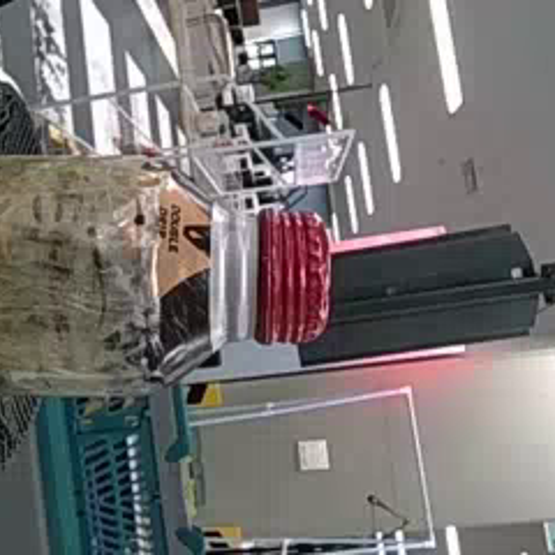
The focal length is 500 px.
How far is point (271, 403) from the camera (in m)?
2.225
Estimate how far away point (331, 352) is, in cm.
156.6
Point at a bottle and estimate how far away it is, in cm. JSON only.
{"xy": [17, 274], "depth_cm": 12.2}
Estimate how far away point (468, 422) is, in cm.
211.8
